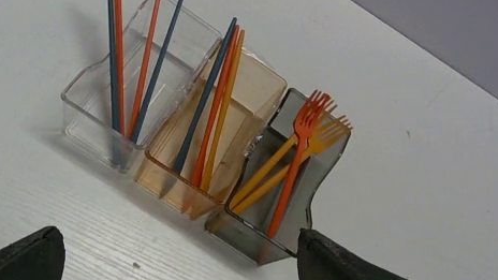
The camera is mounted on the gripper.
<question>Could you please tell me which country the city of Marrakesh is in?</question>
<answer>Marrakesh is in Morocco.</answer>
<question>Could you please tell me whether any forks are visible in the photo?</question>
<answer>Yes, there are forks.</answer>
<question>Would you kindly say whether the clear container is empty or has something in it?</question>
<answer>The clear container has blue and orange sticks in it.</answer>
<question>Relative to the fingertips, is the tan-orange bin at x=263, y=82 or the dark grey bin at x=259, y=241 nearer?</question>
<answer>dark grey bin</answer>
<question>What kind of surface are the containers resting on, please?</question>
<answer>They are resting on a flat, whitish surface.</answer>
